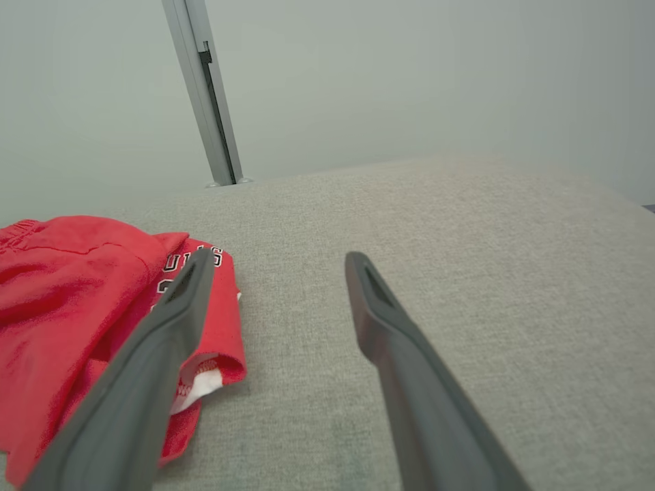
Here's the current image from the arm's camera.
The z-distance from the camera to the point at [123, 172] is 24.9 inches.
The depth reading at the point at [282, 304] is 8.5 inches.
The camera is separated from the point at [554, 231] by 10.8 inches.
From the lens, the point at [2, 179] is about 23.8 inches away.
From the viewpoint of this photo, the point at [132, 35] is 19.9 inches away.
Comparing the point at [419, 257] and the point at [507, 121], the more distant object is the point at [507, 121].
